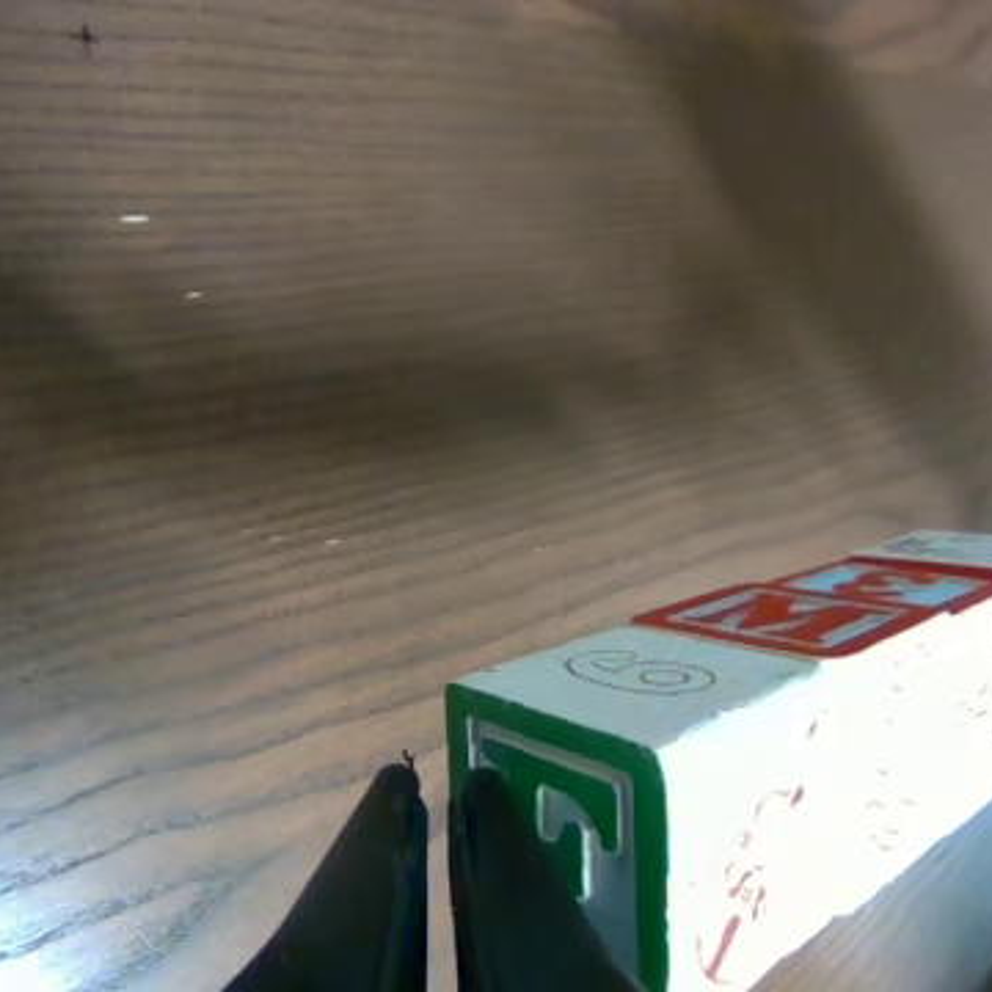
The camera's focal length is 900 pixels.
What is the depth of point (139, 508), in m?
0.171
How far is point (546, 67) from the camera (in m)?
0.246
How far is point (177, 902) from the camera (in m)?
0.170
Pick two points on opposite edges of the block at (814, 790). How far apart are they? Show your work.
True size ≈ 4.2 cm
Edge pixels: (741, 584), (856, 906)
Size in the image = sqrt((856 - 741)^2 + (906 - 584)^2) = 342 px
